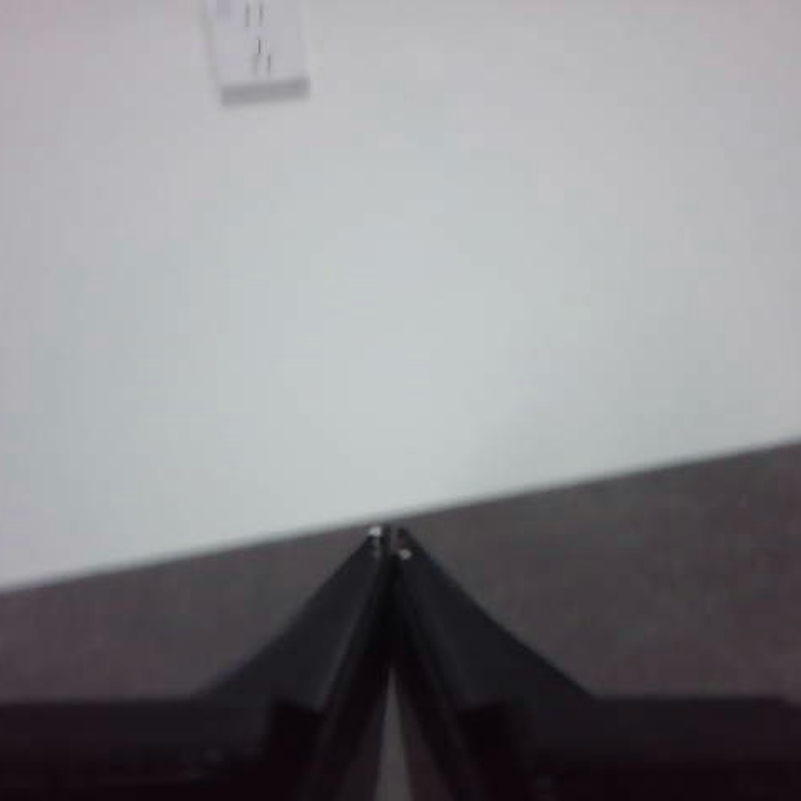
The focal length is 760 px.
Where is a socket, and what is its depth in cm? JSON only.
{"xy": [256, 40], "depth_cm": 73.1}
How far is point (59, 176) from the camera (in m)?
0.730
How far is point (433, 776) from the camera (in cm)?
9.0
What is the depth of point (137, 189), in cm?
74.5
